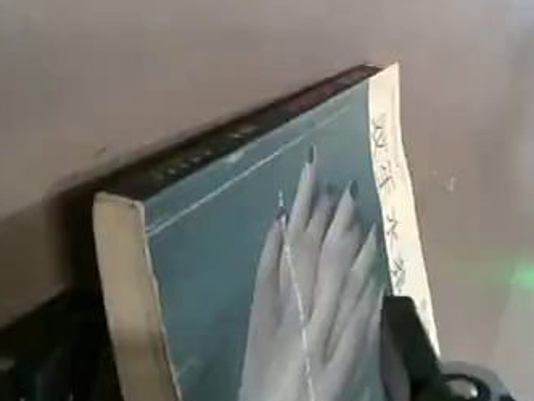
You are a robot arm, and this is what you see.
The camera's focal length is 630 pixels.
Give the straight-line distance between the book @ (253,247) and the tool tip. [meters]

0.020

